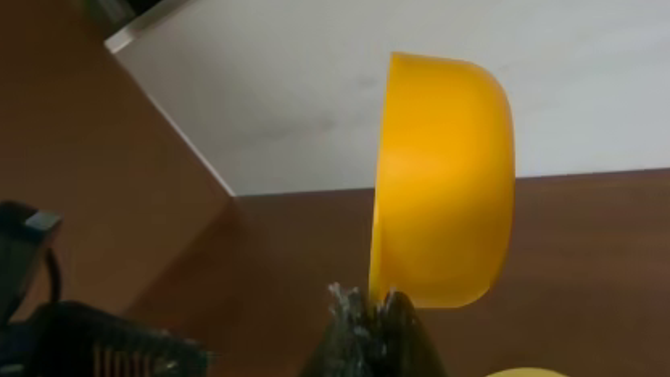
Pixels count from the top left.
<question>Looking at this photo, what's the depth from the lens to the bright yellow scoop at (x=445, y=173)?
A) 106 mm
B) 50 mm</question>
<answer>A</answer>
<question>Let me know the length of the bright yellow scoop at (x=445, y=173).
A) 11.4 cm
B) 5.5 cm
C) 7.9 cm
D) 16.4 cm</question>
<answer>B</answer>
